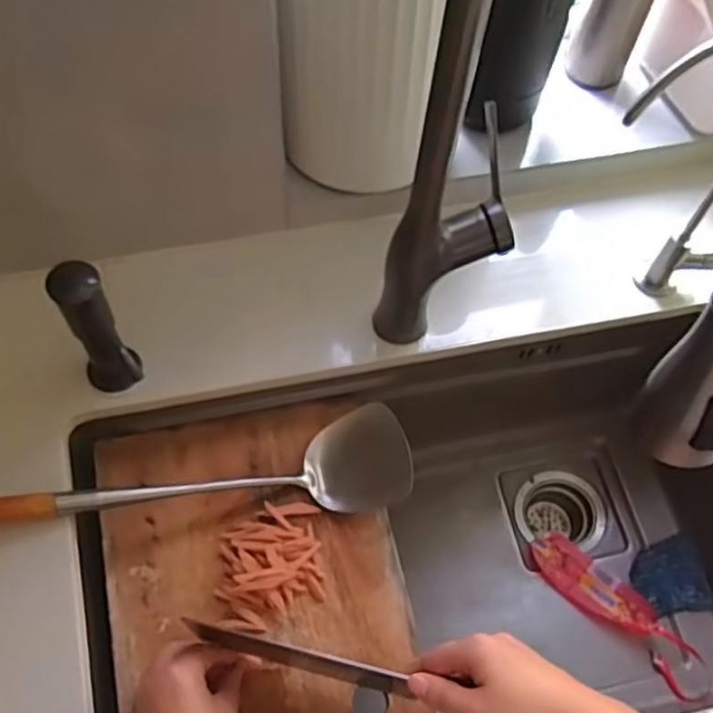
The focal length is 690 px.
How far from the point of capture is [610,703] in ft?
1.24

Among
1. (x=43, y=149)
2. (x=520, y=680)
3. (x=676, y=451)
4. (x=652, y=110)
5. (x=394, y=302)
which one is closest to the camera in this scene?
(x=676, y=451)

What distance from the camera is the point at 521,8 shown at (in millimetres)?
623

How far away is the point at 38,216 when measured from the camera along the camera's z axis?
653 mm

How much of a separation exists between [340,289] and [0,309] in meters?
0.31

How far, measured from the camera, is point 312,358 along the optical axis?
2.334ft

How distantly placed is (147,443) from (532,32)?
0.49 m

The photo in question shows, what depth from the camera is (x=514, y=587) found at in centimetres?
73.2

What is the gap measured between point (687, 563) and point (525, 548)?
0.18 metres

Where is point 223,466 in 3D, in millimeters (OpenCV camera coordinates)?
(-121, 104, 616)

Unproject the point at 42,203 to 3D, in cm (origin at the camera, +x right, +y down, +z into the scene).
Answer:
(-28.4, -13.1, 65.4)

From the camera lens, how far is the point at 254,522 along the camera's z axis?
1.921 feet

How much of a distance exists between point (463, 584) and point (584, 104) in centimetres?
52.2

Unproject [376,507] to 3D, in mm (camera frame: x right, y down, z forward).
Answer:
(18, 137, 597)

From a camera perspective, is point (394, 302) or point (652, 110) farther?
point (652, 110)

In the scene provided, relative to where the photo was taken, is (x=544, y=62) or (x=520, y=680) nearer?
(x=520, y=680)

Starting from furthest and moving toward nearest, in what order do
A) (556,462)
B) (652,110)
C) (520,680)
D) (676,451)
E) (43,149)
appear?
(556,462) → (652,110) → (43,149) → (520,680) → (676,451)

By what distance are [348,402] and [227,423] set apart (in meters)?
0.12

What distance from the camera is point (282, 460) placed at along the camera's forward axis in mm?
623

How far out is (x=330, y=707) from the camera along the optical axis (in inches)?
20.17

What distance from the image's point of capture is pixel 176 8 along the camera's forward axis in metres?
0.69

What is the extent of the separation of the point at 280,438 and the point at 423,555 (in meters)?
0.24

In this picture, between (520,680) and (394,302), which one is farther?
(394,302)
